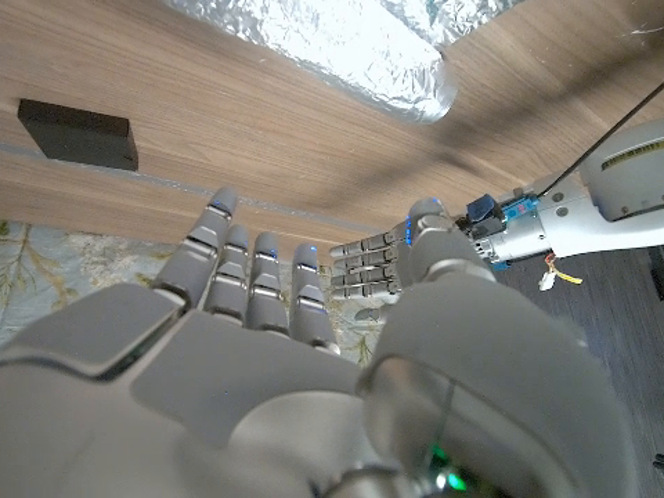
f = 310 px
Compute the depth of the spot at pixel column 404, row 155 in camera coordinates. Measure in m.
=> about 0.415 m
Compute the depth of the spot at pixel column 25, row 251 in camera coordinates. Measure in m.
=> about 0.499 m
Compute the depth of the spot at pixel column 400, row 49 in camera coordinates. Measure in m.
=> about 0.226 m
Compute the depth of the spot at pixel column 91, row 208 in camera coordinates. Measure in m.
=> about 0.473 m
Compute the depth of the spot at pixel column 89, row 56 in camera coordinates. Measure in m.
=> about 0.241 m
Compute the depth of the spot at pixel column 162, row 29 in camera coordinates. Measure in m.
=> about 0.230 m
